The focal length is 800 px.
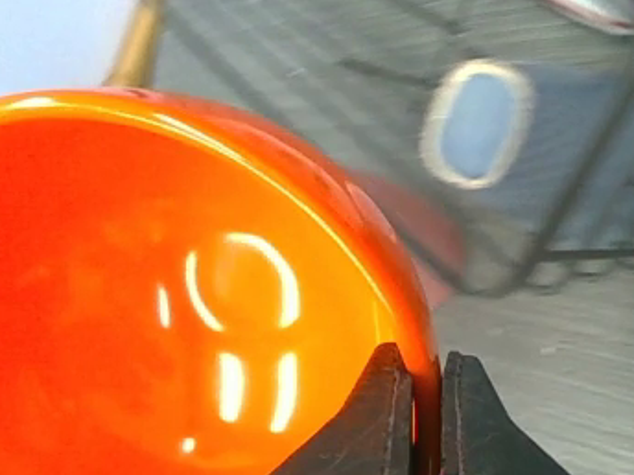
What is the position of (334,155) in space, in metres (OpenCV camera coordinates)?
(0.013, -0.052, 0.519)

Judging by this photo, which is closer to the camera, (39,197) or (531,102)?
(39,197)

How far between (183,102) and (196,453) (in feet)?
0.261

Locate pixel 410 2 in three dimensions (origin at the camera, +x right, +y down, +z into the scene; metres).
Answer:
(0.057, -0.139, 0.477)

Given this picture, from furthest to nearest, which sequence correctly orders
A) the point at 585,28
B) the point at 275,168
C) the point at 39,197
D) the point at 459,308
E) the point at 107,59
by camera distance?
the point at 107,59, the point at 459,308, the point at 585,28, the point at 39,197, the point at 275,168

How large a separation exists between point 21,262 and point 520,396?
26.3 centimetres

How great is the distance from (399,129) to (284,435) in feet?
1.067

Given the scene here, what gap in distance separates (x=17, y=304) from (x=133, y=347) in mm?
24

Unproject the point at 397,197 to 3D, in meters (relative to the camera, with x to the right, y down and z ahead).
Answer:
(0.045, -0.022, 0.439)

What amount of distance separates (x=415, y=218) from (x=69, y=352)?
0.264 meters

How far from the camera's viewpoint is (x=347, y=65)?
52.0 centimetres

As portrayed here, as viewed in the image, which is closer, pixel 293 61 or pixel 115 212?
pixel 115 212

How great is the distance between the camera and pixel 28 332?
6.74 inches

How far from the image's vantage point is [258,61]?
61.1cm

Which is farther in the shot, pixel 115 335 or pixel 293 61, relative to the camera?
pixel 293 61

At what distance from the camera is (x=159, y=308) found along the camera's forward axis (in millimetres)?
173

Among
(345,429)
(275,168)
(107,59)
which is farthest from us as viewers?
(107,59)

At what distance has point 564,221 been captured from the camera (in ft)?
0.759

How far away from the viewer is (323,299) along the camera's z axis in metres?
0.159

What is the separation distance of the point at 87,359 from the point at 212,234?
3.8 cm

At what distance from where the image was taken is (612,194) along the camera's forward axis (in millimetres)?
248

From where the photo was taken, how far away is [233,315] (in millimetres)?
170

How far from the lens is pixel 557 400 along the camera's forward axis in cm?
34.9
